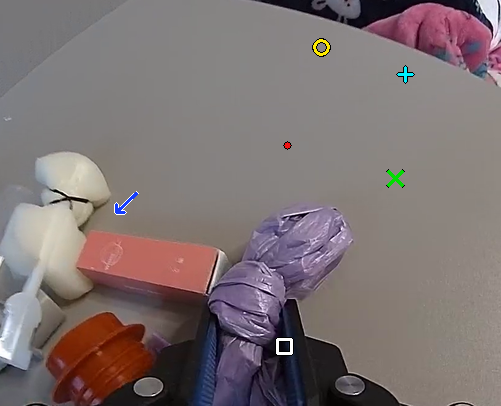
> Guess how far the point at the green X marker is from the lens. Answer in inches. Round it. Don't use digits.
Six inches.
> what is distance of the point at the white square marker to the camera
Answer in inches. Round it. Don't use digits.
Four inches.
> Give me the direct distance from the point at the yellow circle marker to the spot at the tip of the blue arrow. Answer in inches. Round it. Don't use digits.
Six inches.
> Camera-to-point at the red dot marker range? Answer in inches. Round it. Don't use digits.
Seven inches.
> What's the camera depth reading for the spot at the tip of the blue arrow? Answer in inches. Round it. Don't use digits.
Seven inches.
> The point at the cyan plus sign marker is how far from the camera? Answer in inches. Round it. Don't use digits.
Eight inches.
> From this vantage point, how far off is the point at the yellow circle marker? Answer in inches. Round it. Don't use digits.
Nine inches.
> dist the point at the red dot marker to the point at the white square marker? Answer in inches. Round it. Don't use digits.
Five inches.
